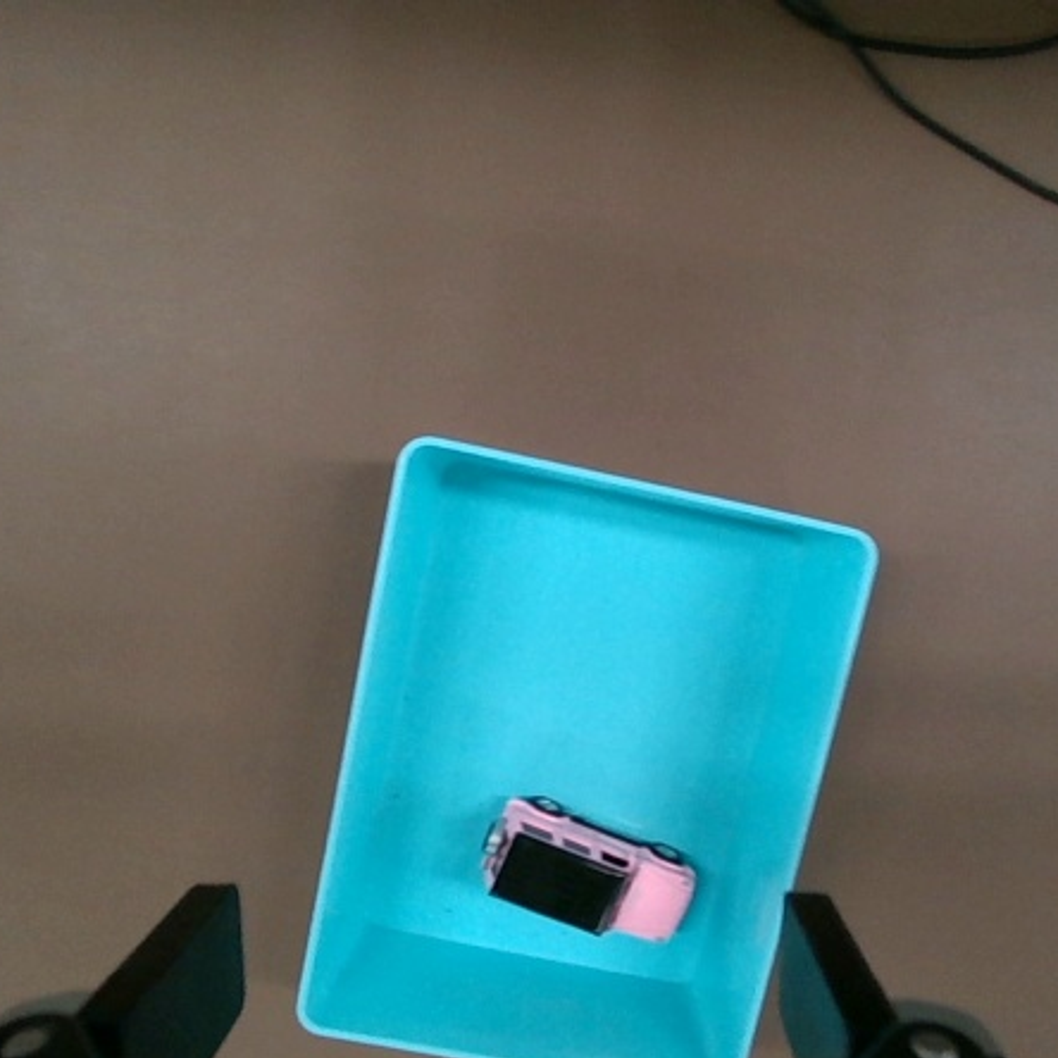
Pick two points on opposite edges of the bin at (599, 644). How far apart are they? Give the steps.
Physical span ≈ 23.3 cm
Opposite edges: (348, 730), (808, 822)
Span in the image = √((808 - 348)² + (822 - 730)²) = 469 px
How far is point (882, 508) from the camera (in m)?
0.509
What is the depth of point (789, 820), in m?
0.471
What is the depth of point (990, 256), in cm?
49.4
